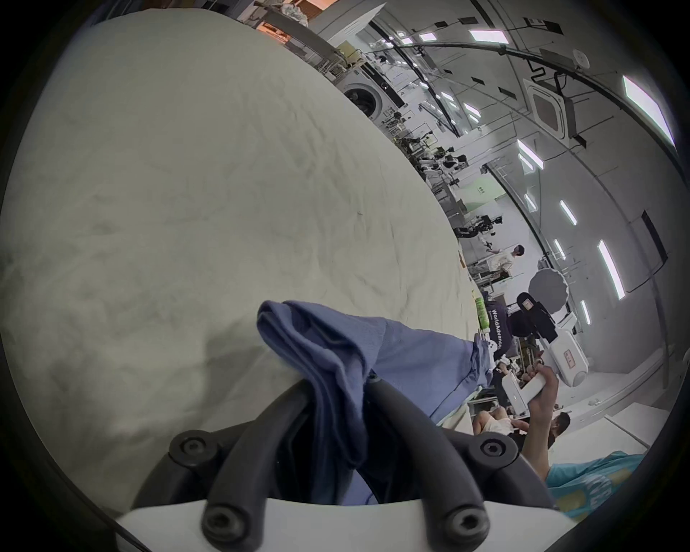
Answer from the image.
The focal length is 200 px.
Out of the point at [383, 253] and the point at [413, 278], which one is the farther away?
=> The point at [413, 278]
how far away is the point at [422, 304] from the camera in this shot
Give it in cm.
=> Approx. 32.2 centimetres
How far back from the lens is the point at [277, 165] (cm)?
=> Approx. 17.2 centimetres
What is the distance between the camera and the point at [246, 370] (cm)?
=> Approx. 9.8 centimetres
